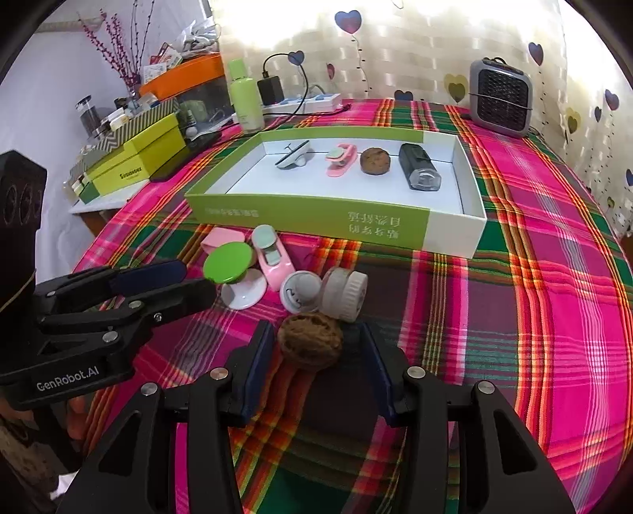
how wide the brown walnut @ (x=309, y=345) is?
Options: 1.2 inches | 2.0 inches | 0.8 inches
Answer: 1.2 inches
